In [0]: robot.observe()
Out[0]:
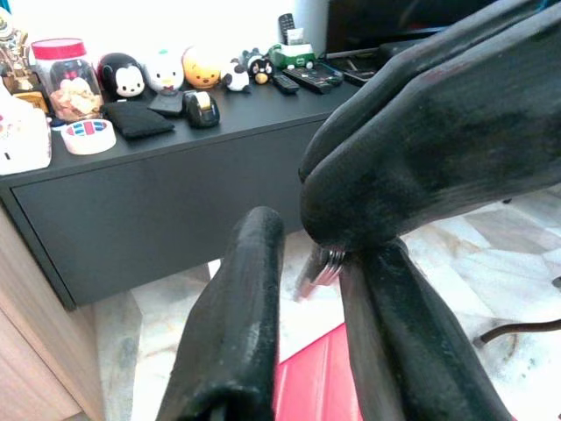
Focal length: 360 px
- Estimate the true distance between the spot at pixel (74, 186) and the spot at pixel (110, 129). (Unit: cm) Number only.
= 13.1
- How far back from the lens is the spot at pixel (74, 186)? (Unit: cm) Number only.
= 64.9
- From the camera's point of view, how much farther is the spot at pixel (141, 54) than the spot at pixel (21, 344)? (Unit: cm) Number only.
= 37.8
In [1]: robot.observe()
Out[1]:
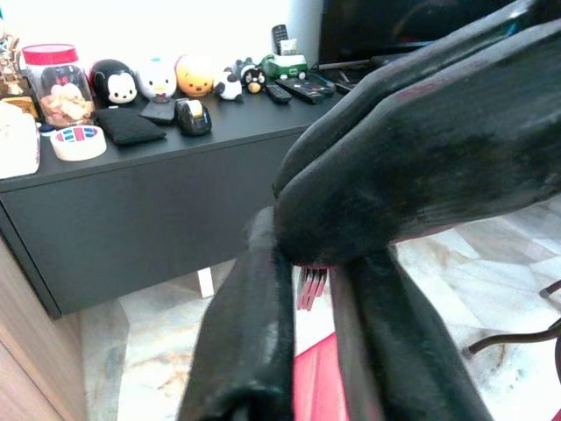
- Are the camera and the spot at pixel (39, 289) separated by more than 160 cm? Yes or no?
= No
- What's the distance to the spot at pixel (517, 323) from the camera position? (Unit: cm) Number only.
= 105.3
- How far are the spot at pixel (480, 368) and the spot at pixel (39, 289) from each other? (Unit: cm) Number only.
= 107.6
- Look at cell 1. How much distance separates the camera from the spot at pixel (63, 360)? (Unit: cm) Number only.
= 76.2
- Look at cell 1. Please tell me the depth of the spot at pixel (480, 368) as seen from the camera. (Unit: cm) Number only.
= 93.4
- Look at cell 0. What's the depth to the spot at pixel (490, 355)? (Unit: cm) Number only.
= 93.3
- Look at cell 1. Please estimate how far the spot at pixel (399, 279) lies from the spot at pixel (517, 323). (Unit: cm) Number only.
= 124.5
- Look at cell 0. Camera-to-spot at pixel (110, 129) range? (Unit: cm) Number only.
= 69.2
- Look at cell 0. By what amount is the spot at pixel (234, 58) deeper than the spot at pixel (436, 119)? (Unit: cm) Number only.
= 100.5
